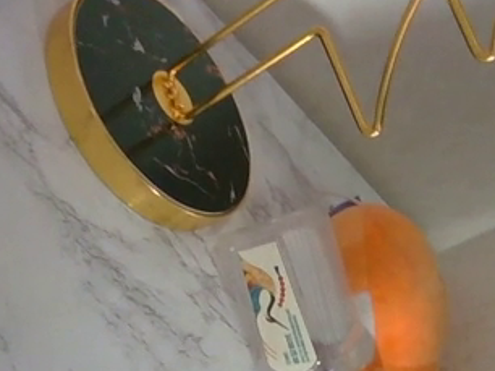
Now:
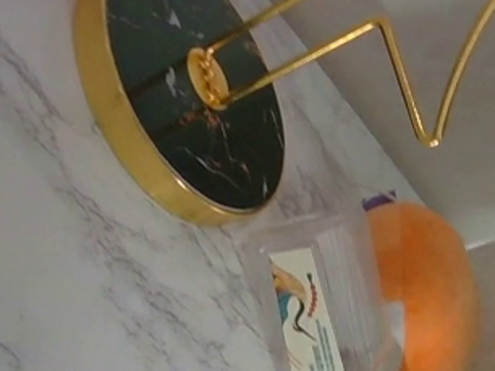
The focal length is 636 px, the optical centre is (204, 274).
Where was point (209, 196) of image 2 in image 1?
[180, 201]
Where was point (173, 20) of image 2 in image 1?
[137, 46]
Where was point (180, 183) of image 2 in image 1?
[153, 191]
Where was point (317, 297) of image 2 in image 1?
[285, 287]
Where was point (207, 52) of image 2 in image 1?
[170, 73]
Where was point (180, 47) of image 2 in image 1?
[145, 71]
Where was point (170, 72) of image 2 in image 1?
[136, 90]
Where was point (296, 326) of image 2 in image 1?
[269, 317]
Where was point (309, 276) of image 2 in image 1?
[276, 268]
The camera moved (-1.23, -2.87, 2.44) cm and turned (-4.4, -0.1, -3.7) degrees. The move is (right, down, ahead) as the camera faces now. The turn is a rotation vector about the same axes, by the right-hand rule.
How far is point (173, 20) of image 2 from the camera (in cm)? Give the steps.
In image 1: (137, 46)
Lens distortion: small
With the camera's turn undone = (137, 46) rotated by (4.4, 0.1, 3.7) degrees = (153, -15)
Parallax in y = -15 - 20 = -35 px
Pixels from centre = -15 - 274 = -289 px
Depth = (focal length * move down - pixels from centre * move ahead) / parallax = (636 * (-2.87) - (-289) * 2.44) / (-35) = (-1825.32 - (-705.16)) / (-35) = -1120.16 / (-35) = 32.0 cm
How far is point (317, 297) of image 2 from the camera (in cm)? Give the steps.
In image 1: (285, 287)
Lens distortion: small
With the camera's turn undone = (285, 287) rotated by (4.4, 0.1, 3.7) degrees = (287, 243)
Parallax in y = 243 - 297 = -54 px
Pixels from centre = 243 - 274 = -31 px
Depth = (focal length * move down - pixels from centre * move ahead) / parallax = (636 * (-2.87) - (-31) * 2.44) / (-54) = (-1825.32 - (-75.64)) / (-54) = -1749.68 / (-54) = 32.4 cm
